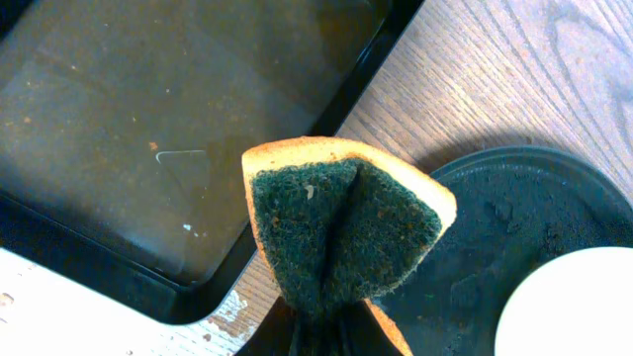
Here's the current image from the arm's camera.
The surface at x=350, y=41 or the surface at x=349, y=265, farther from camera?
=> the surface at x=350, y=41
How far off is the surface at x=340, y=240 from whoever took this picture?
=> about 7.8 centimeters
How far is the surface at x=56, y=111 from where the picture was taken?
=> about 18.7 centimeters
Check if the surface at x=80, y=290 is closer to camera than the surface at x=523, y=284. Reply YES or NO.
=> YES
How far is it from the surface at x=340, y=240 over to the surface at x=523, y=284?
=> about 29.3 centimeters
